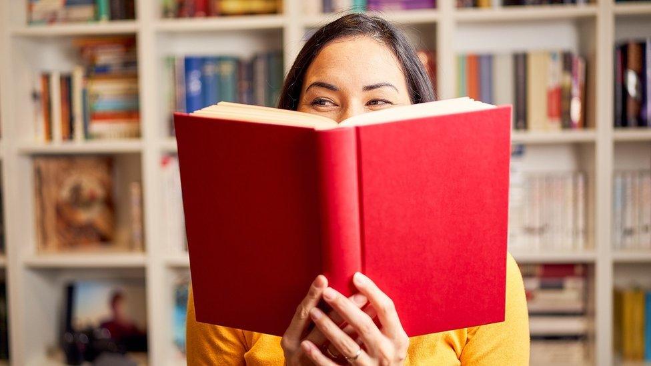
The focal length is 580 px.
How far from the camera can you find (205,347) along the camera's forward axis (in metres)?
1.03

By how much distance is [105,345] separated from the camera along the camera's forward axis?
2051mm

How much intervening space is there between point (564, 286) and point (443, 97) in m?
0.76

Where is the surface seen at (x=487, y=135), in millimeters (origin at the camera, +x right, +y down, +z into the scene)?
(203, -59, 722)

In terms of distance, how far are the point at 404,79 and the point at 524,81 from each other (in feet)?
3.26

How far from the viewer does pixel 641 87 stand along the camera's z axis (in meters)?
1.85

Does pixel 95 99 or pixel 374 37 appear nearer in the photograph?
pixel 374 37

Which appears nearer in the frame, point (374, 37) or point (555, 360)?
point (374, 37)

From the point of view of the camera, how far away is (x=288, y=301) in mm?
770

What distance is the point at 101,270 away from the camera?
226 centimetres

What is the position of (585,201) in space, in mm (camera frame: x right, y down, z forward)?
(868, 60, 1932)

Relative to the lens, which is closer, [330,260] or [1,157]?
[330,260]

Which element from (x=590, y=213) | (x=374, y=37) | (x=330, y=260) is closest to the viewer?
(x=330, y=260)

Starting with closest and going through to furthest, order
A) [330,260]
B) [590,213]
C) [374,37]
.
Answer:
[330,260]
[374,37]
[590,213]

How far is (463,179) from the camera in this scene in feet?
2.40

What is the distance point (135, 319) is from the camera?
2.22 metres

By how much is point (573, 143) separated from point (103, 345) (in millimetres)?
1842

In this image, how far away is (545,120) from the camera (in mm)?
1907

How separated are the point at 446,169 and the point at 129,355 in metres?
1.79

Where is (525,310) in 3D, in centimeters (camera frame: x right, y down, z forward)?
(35, 22, 101)

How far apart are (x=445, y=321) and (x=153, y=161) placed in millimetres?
1407

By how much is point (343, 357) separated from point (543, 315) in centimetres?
138

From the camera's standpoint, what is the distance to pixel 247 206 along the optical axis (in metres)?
0.75
